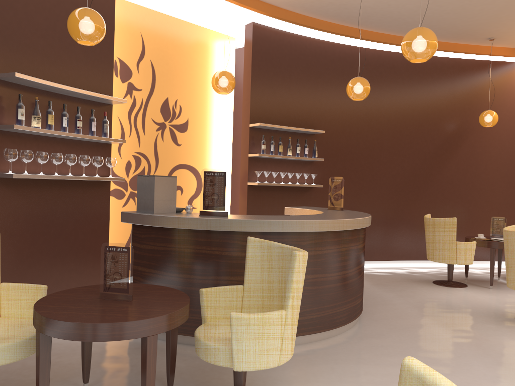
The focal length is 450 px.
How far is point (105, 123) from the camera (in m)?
4.837
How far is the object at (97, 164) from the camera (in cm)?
481.5
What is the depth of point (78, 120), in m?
4.548
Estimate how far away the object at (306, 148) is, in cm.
711.7
